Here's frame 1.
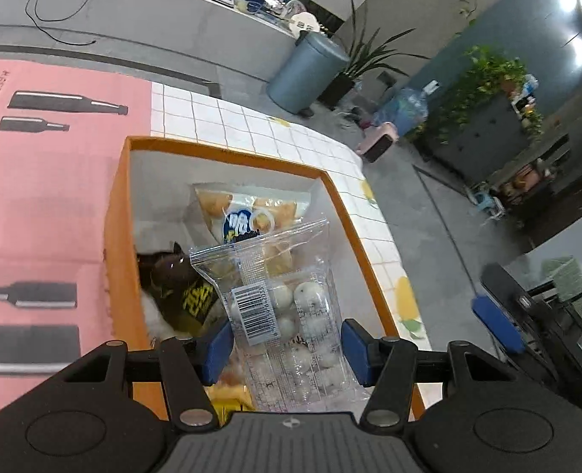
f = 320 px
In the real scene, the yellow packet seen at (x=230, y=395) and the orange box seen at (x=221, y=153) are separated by 192 millimetres, point to point.
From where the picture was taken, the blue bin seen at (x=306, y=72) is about 1329 millimetres away.
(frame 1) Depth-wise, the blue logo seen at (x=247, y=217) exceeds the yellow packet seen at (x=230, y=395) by 46 millimetres.
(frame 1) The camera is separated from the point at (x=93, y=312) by 223 millimetres.
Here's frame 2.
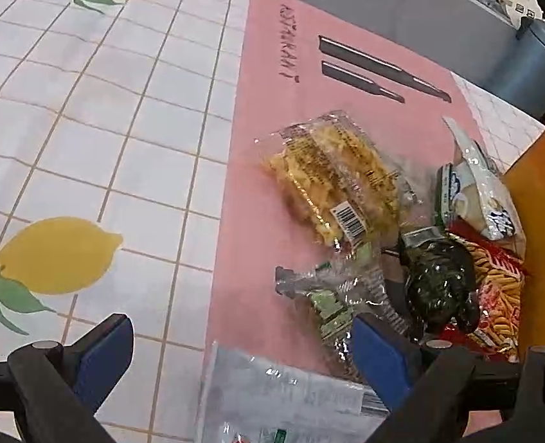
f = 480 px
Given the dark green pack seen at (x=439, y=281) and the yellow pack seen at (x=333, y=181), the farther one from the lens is the yellow pack.
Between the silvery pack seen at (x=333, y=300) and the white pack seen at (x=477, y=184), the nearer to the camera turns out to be the silvery pack.
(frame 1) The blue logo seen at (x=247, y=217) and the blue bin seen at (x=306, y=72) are 1308 millimetres apart.
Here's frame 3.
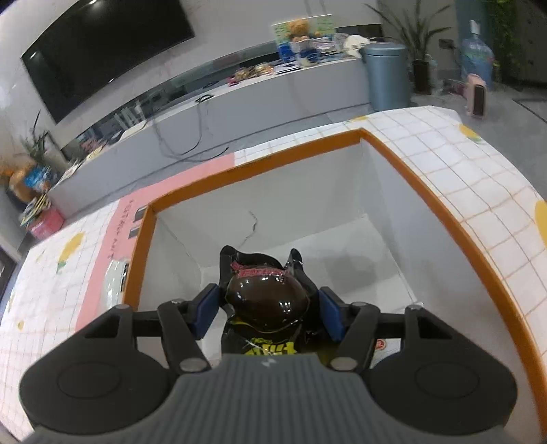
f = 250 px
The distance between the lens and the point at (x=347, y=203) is 255 millimetres.
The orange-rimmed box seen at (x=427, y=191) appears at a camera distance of 135 millimetres.
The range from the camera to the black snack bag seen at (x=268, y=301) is 109 millimetres.
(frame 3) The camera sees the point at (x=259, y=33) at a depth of 1215 millimetres.
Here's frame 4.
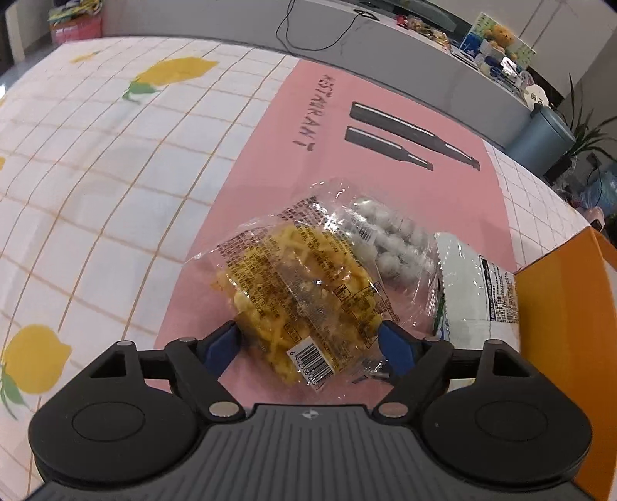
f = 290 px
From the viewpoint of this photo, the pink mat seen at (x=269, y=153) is 226 millimetres away.
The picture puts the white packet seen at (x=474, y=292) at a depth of 125 millimetres.
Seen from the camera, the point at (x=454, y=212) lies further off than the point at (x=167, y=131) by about 37 millimetres.
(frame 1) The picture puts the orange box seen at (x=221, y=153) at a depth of 252 millimetres.
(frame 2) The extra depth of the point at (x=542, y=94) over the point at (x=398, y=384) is 1346 millimetres.
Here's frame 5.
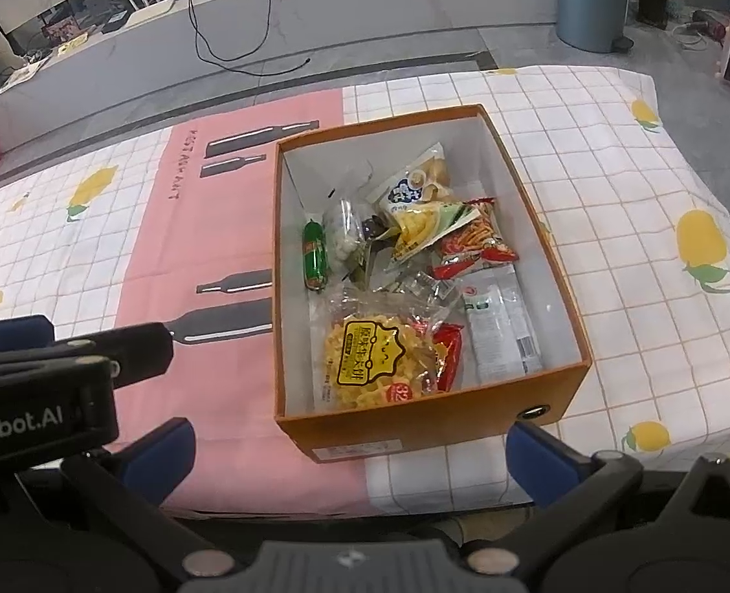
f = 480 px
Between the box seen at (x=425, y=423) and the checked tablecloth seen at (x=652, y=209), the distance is 366 millimetres.
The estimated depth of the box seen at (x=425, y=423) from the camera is 333 millimetres.
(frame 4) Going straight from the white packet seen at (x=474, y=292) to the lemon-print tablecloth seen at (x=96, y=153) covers 294 millimetres.
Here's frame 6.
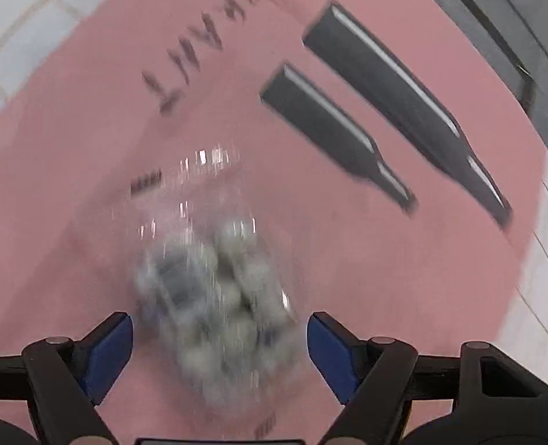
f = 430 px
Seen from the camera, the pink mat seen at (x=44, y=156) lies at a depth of 141 millimetres.
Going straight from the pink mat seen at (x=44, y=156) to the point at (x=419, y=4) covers 231 millimetres.
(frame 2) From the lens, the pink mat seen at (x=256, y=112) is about 370 millimetres away.
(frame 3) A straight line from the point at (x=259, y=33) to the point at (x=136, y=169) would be 1171 millimetres long.
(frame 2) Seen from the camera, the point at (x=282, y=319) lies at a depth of 265 millimetres.
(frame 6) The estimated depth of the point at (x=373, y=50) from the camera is 214 millimetres.
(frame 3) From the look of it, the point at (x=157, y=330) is 83 millimetres from the camera.
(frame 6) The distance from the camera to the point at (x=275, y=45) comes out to 188 millimetres.
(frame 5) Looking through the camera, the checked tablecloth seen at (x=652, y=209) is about 473 millimetres away.
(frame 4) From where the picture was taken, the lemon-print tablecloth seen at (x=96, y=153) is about 186 millimetres away.
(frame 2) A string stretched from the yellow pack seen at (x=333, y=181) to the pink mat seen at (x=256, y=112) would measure 100 millimetres.
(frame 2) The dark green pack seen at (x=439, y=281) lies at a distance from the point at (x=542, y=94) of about 1545 millimetres.
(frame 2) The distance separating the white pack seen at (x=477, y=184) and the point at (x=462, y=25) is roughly 1470 millimetres.
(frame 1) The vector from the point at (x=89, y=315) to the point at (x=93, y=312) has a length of 5 millimetres.
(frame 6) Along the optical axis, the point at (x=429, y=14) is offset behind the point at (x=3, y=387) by 164 millimetres.
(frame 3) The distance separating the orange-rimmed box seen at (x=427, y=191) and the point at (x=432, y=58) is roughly 2081 millimetres.
